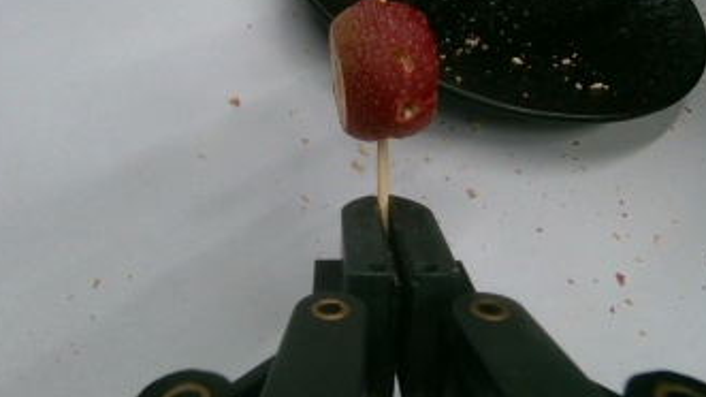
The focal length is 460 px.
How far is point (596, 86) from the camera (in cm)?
19.3
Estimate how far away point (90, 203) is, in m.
0.146
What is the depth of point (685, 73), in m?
0.199
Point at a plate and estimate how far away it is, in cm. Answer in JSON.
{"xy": [568, 30], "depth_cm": 22.6}
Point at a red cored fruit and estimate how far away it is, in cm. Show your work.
Location: (380, 33)
Edge pixels: (378, 1), (393, 137)
Size in the image = sqrt((393 - 378)**2 + (137 - 1)**2) = 137 px
True size ~ 2.5 cm
Distance from the camera = focal length * true size / size in the image = 460 * 2.5 / 137 = 8.4 cm
